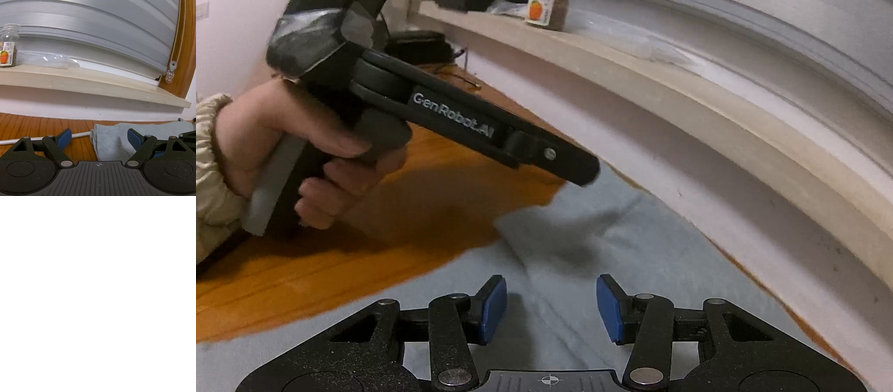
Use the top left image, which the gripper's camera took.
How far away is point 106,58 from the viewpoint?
1.033 ft

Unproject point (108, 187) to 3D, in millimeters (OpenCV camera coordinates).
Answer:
(5, 41, 40)

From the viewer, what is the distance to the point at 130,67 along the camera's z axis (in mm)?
357

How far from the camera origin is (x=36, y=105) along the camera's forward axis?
0.22 metres

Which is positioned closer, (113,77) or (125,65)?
(113,77)

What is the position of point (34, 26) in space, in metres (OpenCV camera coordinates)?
(-0.154, -0.176, 0.198)

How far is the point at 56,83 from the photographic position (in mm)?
183

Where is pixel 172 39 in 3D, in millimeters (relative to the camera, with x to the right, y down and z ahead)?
(294, -235, 325)

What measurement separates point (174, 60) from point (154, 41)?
0.13m

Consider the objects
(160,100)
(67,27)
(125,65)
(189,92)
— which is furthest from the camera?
(189,92)

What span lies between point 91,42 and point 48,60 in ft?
0.38

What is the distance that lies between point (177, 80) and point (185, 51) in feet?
0.40

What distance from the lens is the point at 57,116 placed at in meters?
0.25

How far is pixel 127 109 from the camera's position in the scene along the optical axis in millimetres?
305

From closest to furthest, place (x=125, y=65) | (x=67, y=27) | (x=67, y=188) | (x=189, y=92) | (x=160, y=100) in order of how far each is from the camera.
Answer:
1. (x=67, y=188)
2. (x=67, y=27)
3. (x=160, y=100)
4. (x=125, y=65)
5. (x=189, y=92)

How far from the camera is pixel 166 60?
0.36 metres

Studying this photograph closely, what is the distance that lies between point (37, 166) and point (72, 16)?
291 mm

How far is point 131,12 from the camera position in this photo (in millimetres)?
242

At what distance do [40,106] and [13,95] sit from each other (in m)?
0.07

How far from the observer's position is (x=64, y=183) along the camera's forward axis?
41 mm

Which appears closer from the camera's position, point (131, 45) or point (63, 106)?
point (63, 106)

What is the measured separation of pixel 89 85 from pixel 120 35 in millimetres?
183

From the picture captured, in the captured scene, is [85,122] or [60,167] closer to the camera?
[60,167]
